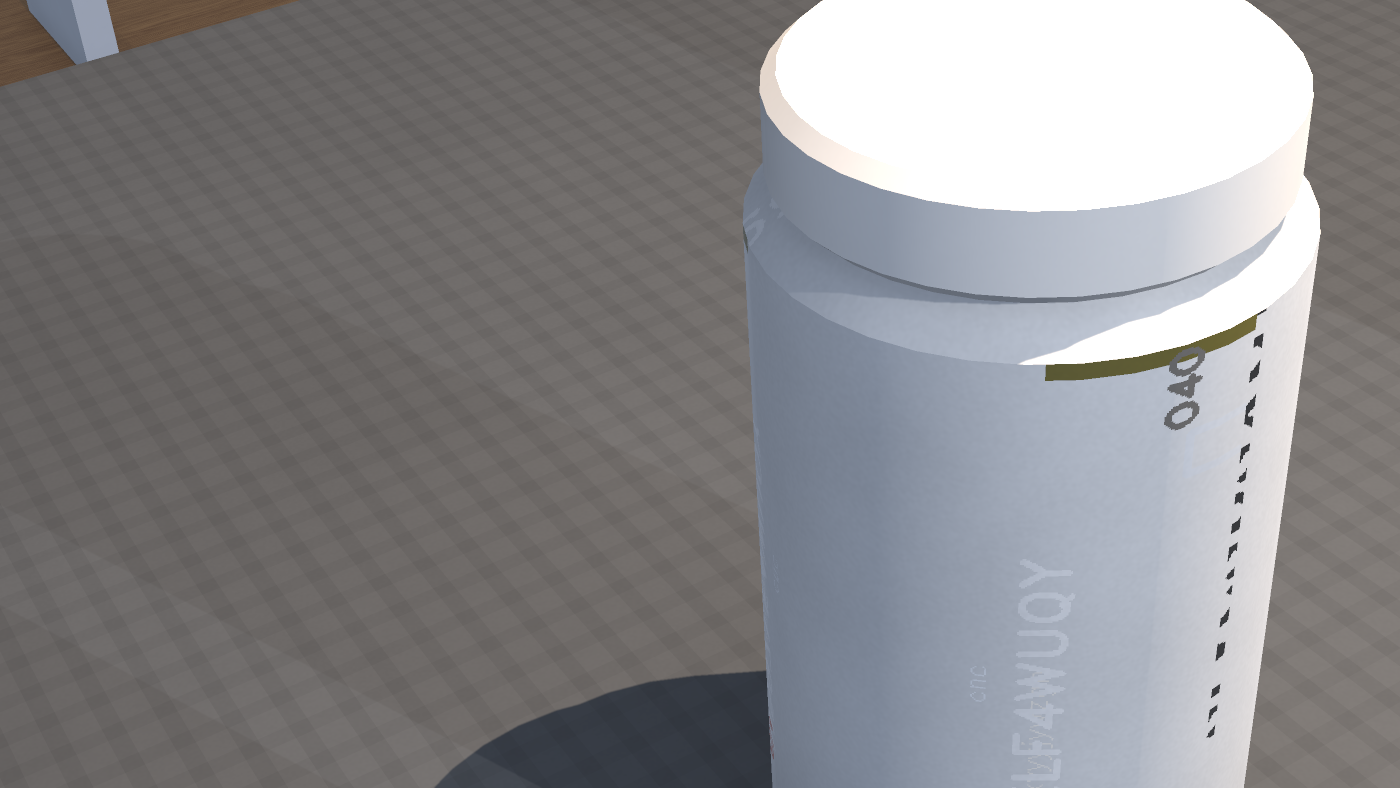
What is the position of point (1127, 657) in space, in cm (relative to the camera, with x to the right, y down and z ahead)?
(5.3, 3.3, 25.3)

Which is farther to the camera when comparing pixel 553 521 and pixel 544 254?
pixel 544 254

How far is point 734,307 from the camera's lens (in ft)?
1.441

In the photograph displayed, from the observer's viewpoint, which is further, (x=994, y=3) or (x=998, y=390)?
(x=994, y=3)

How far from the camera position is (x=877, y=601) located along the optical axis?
0.255m

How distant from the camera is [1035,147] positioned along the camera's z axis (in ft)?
0.738

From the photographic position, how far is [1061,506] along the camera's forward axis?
0.237m

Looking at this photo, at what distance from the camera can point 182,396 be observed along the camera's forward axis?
42.4 centimetres

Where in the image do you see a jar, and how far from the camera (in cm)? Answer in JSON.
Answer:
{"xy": [1024, 386], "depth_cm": 22.8}

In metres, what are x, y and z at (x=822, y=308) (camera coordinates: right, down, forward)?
(0.014, -0.010, 0.237)

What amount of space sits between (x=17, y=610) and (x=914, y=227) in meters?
0.216

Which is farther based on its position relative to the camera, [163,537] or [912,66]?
[163,537]

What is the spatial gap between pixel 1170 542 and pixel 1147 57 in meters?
0.058

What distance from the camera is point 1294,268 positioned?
0.237m

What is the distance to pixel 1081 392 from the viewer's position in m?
0.228

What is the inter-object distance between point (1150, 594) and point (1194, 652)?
0.015 m

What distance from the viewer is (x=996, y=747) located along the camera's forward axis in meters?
0.261
